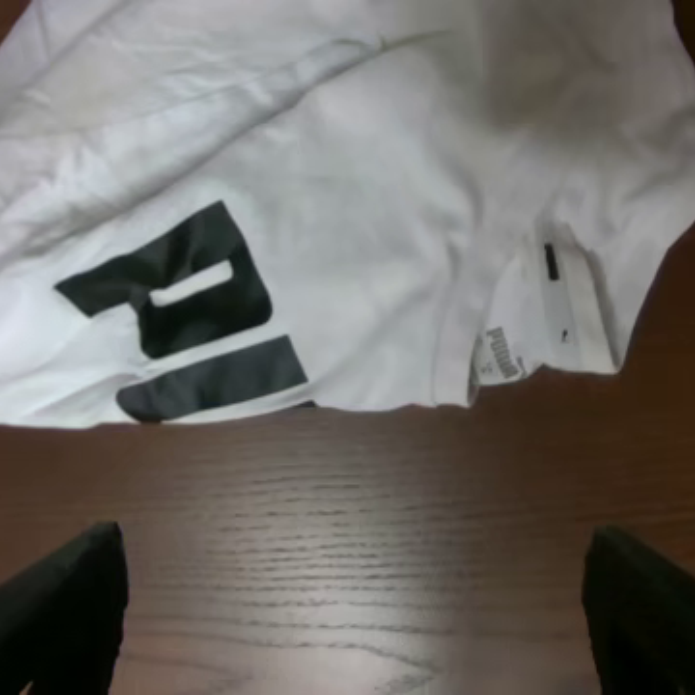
1. With 300 millimeters more along my pointing direction, would I still be short of the white fabric seen at (412, 136)? Return JSON.
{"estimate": false}
2. Q: lateral offset of the white fabric seen at (412, 136) from the end effector's fingertips. I need it in millimeters. Return JSON. Positive means right.
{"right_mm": 20}
3. In the gripper's camera frame: up or down to point at the white fabric seen at (412, 136)? Return JSON.
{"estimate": "up"}
